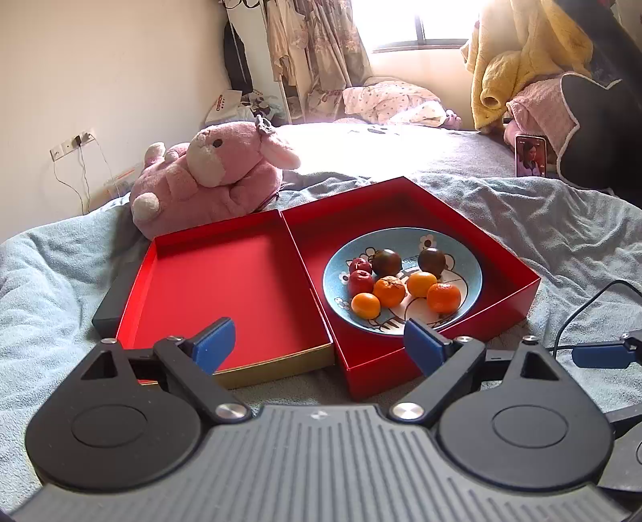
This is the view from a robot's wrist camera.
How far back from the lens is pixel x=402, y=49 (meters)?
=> 1.75
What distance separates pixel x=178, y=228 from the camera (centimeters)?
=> 56
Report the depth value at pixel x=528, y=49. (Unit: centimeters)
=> 71
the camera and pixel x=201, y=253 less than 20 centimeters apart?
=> no
